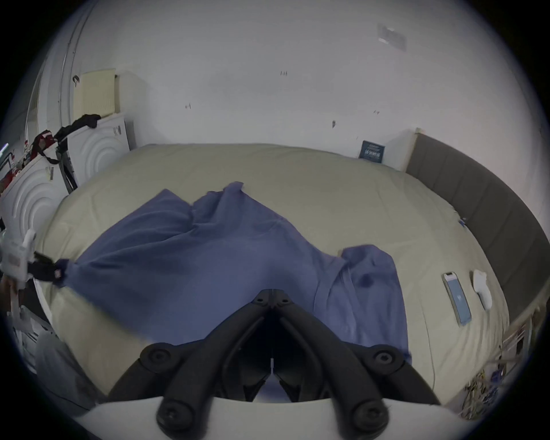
Quick one: depth of the spot at (x=296, y=131) in inches? No need to be exact. Digits only. Answer: 35
I'm checking: the spot at (x=294, y=98) further than 10 inches from the camera? Reply YES or NO. Answer: YES
So how far away from us is the spot at (x=322, y=131) in this picture in inches? No need to be exact. Digits only. Answer: 35
How far back from the lens is the spot at (x=181, y=339) in inches? No need to be exact. Digits only. Answer: 6
the depth at the spot at (x=390, y=174) in inches? No need to be exact. Digits only. Answer: 27
Please report the distance between the lens and the spot at (x=163, y=246). Measure in inches. No need to be exact. Digits only. Answer: 10
